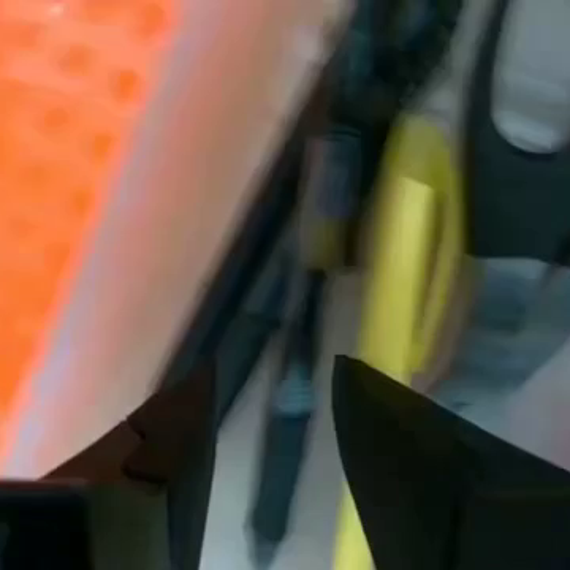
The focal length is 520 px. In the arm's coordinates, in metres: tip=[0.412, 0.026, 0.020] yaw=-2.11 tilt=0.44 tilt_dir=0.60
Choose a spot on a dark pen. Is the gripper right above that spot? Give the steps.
Dark pen: pixel (281, 428)
Where the gripper would land: (286, 362)
Gap right in the image ≈ -0.001 m
Gap up in the image ≈ -0.017 m
Image right, in the arm's axes = (cos(yaw), sin(yaw)) = (cos(-2.11), sin(-2.11)) = (-0.513, -0.858)
Image up, in the arm's axes = (-sin(yaw), cos(yaw)) = (0.858, -0.513)
Move = gap right × image right + gap up × image up = -0.001 × (-0.513, -0.858) + (-0.017) × (0.858, -0.513) = (-0.014, 0.010) m
Target = tip + move = (0.412, 0.026) + (-0.014, 0.010) = (0.398, 0.036) m
Length of the move = √((-0.014)² + 0.010²) = 0.017 m
Lined up (within 0.02 m)? 0.017 < 0.02, so yes
